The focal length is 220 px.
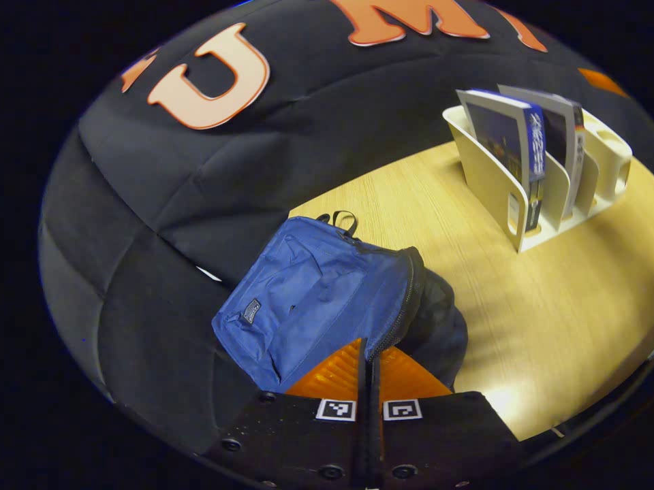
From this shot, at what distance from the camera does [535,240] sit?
228 mm

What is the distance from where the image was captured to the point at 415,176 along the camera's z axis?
509 mm

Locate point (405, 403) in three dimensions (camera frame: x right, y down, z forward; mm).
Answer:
(27, 70, 59)

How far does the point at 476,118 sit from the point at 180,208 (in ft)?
2.558

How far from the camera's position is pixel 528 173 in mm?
164

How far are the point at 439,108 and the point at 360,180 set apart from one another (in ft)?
1.121

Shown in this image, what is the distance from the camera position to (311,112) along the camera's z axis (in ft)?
1.397

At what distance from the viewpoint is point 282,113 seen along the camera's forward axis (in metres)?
0.424

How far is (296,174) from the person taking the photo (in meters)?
0.616

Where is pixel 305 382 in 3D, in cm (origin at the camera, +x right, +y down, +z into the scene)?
(-1.3, 7.3, 8.4)

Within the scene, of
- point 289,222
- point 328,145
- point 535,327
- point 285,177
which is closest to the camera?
point 535,327

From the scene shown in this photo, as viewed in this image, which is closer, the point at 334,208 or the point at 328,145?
the point at 328,145

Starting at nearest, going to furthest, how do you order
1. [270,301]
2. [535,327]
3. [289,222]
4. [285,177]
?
[535,327], [270,301], [289,222], [285,177]

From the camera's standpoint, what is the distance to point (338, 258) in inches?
13.29

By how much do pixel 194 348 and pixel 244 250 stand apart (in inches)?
16.98

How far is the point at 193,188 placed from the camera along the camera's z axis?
0.543 m

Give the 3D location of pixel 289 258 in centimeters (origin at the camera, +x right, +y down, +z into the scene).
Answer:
(-6.9, 2.7, 39.8)

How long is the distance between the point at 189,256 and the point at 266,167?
45.5 cm

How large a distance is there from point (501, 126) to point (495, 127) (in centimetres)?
2.0

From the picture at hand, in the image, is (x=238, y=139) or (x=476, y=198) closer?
(x=476, y=198)

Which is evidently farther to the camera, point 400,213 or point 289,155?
point 289,155

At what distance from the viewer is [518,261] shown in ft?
0.800

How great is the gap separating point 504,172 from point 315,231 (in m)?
0.326
